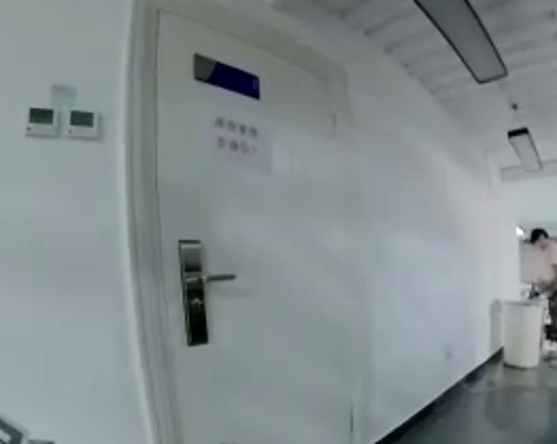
[request] Which object, the surface at (203, 385) or the surface at (292, 281), has more distance to the camera?
[reply] the surface at (292, 281)
[request] Compared with the surface at (149, 154), is the surface at (56, 147) farther from the camera?
[reply] no
[request] Give me the range from the camera to the surface at (105, 423).
[reply] 67.7 cm
[request] Can you tell how far the surface at (73, 360) is from the camera?
[reply] 68.3 cm
[request] What distance separates the surface at (15, 105) from the camera?
[reply] 75.6 cm
